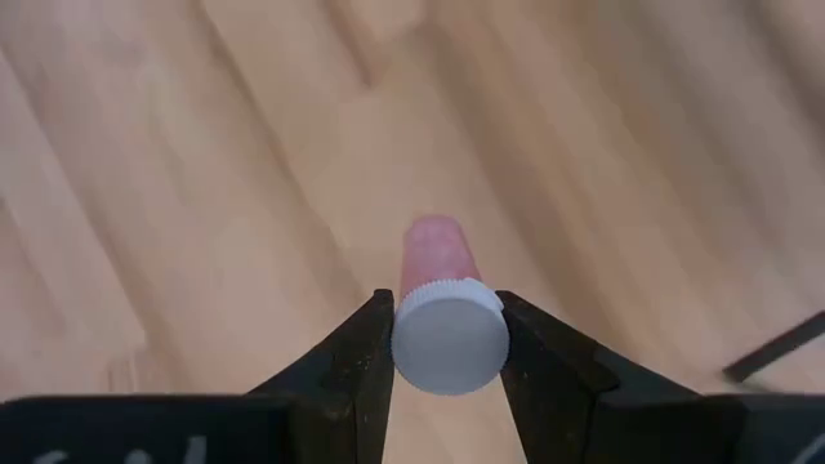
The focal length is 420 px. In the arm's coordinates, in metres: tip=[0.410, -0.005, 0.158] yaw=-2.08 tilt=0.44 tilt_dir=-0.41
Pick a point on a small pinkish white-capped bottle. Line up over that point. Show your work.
Small pinkish white-capped bottle: pixel (438, 309)
Going straight down, the gripper lands at: (450, 304)
Error right in the image ~ -0.004 m
Error up in the image ~ 0.001 m
Image right, in the arm's axes = (cos(yaw), sin(yaw)) = (cos(-2.08), sin(-2.08)) = (-0.487, -0.873)
Image up, in the arm's axes = (-sin(yaw), cos(yaw)) = (0.873, -0.487)
Move = error right * image right + error up * image up = -0.004 * (-0.487, -0.873) + 0.001 * (0.873, -0.487) = (0.003, 0.003) m
Target = tip + move = (0.410, -0.005) + (0.003, 0.003) = (0.413, -0.002) m
Distance to move = sqrt(0.003**2 + 0.003**2) = 0.004 m
Lined up before moving (within 0.02 m)? 0.004 < 0.02, so yes
